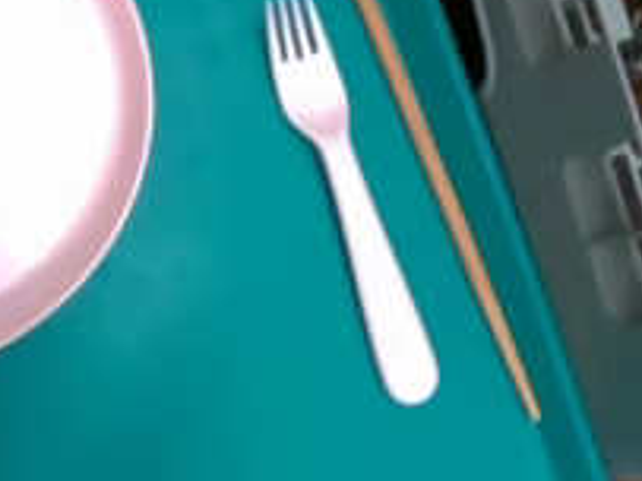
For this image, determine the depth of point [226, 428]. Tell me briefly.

It's 377 millimeters away.

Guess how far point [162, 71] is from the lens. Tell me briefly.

Point [162, 71] sits about 379 millimeters away.

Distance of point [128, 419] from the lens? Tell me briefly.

Depth: 369 millimeters.

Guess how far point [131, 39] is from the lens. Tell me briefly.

Looks like 359 millimeters.

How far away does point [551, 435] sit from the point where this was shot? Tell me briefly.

Its depth is about 406 millimeters.

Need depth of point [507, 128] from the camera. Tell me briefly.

Maybe 387 millimeters.

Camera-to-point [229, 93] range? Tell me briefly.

About 384 millimeters.

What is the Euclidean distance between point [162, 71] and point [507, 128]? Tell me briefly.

Roughly 130 millimeters in a straight line.

